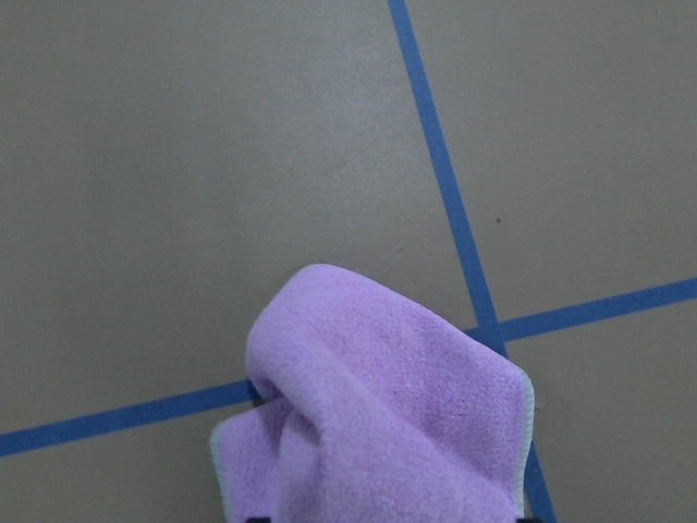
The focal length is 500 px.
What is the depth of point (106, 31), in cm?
29.3
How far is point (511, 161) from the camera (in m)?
0.274
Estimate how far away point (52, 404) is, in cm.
23.8
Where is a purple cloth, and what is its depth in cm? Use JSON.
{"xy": [371, 369], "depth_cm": 20.8}
